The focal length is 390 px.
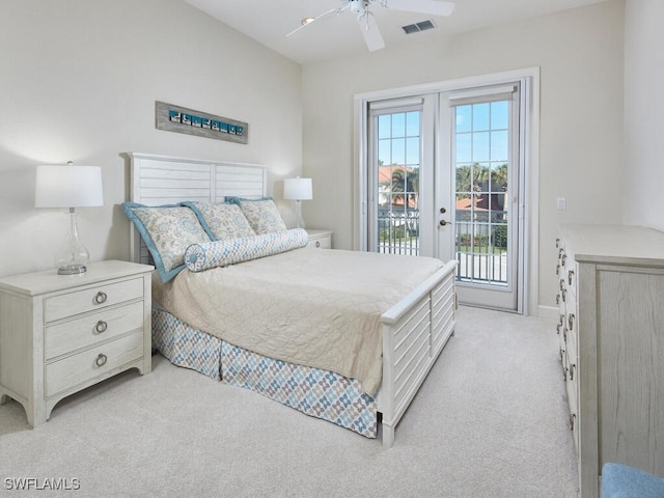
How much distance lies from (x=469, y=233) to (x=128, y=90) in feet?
11.0

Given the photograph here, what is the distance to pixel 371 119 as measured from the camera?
14.9ft

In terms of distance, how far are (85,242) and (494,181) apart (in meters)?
3.61

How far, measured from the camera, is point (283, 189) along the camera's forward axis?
14.9 feet

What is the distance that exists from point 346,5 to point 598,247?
2.33m

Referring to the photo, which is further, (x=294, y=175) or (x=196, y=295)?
(x=294, y=175)

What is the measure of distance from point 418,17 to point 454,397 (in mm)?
3285

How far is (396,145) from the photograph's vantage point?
4.43 m

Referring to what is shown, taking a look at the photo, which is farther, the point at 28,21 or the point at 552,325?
the point at 552,325

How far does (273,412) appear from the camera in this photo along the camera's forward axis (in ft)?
7.04

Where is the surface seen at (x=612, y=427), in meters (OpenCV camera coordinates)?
(1.00, 0.63, 1.39)

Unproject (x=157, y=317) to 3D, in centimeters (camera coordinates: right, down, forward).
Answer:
(-126, 50, 282)

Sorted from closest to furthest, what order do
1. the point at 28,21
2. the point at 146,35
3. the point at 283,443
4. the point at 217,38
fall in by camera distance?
the point at 283,443 → the point at 28,21 → the point at 146,35 → the point at 217,38

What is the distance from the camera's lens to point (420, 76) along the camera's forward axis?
4.16 metres

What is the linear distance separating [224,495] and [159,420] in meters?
0.71

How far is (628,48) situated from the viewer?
3.10m

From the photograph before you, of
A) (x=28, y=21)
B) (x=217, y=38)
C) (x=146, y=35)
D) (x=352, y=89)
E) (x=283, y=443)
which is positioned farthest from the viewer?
(x=352, y=89)

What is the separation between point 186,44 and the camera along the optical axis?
11.1ft

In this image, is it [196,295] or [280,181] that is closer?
[196,295]

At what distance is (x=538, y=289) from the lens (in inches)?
149

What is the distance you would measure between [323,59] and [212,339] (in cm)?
366

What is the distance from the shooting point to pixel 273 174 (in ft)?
14.8

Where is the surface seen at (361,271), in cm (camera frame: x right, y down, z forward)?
(20, 15, 262)
